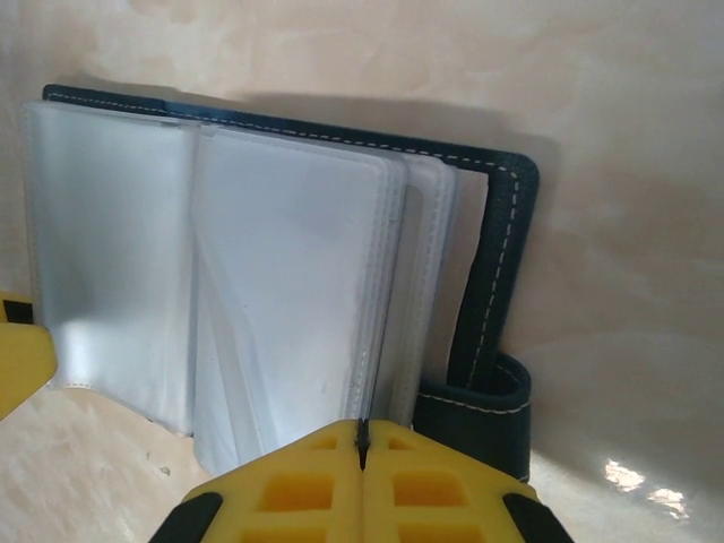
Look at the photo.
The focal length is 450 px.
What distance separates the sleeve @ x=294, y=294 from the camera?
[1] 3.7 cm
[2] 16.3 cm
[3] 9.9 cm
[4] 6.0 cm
[3] 9.9 cm

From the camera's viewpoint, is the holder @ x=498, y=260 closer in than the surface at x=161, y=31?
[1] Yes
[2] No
[1] Yes

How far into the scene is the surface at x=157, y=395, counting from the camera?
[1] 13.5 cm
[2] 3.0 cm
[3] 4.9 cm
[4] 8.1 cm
[1] 13.5 cm

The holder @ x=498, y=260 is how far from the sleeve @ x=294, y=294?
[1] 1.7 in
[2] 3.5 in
[1] 1.7 in

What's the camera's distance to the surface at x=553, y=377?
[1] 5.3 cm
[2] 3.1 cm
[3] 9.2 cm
[3] 9.2 cm

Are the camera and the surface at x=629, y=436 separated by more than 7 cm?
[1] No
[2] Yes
[2] Yes

